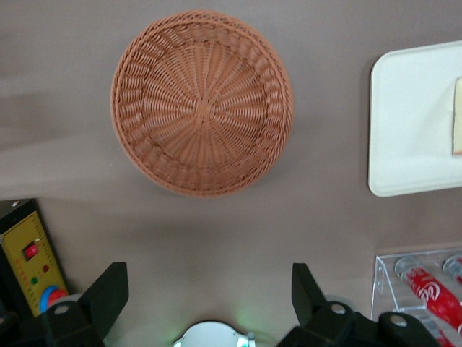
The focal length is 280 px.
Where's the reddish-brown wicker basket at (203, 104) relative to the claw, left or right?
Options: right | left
left
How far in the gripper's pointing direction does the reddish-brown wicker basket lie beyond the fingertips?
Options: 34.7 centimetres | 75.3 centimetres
34.7 centimetres
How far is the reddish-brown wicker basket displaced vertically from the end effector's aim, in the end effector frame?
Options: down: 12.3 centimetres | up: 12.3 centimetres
up: 12.3 centimetres
